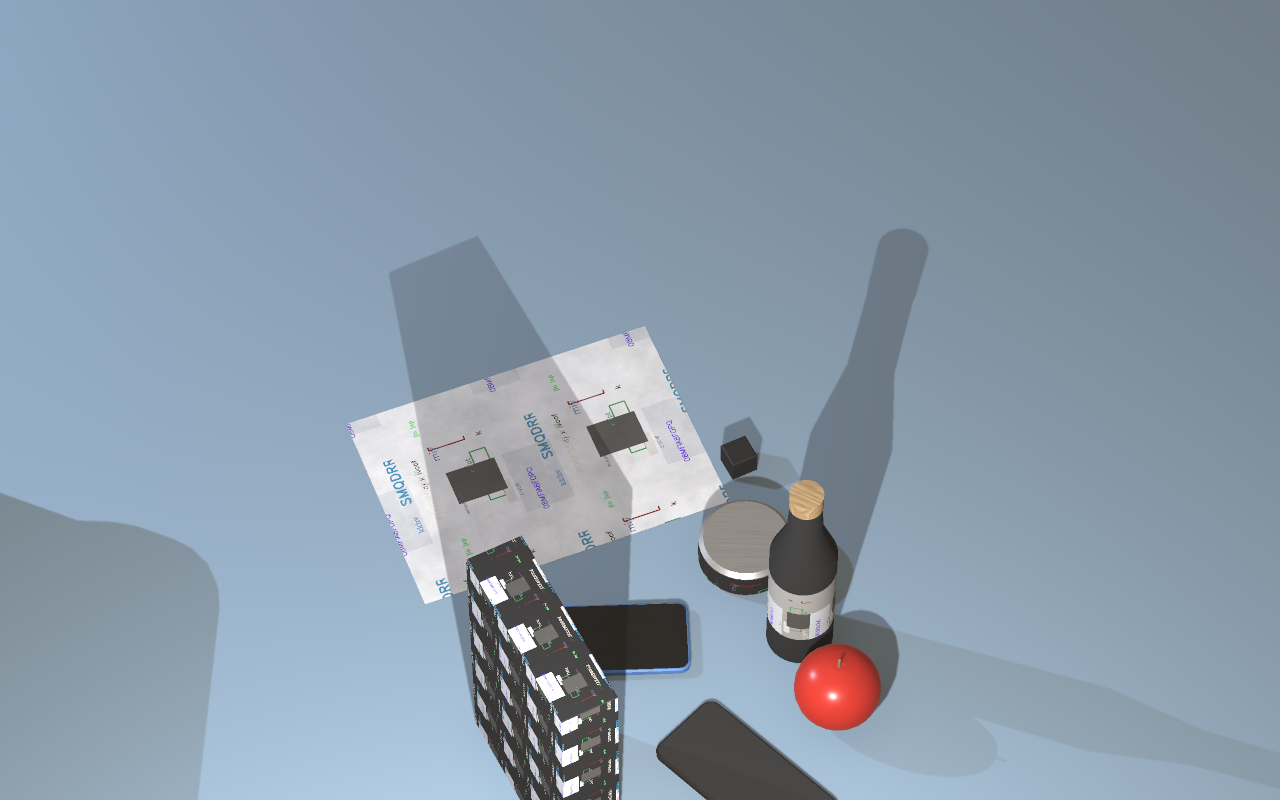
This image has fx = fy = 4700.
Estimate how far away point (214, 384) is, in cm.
436.4
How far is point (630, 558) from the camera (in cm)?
425.7
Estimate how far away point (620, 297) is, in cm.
441.9
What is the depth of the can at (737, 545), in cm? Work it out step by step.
Real size ≈ 8.8 cm
Edges: (725, 590), (750, 500)
Size in pixels = √((750 - 725)² + (590 - 500)²) = 93 px
Distance = focal length · real size / size in pixels = 4700 · 8.8 / 93 = 444.7 cm
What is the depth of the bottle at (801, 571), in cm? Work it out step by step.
Real size ≈ 5.8 cm
Edges: (769, 570), (836, 573)
Size in pixels = √((836 - 769)² + (573 - 570)²) = 67 px
Distance = focal length · real size / size in pixels = 4700 · 5.8 / 67 = 406.9 cm
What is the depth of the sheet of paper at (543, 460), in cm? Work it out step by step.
Real size ≈ 29.5 cm
Edges: (386, 514), (686, 412)
Size in pixels = √((686 - 386)² + (514 - 412)²) = 317 px
Distance = focal length · real size / size in pixels = 4700 · 29.5 / 317 = 437.4 cm
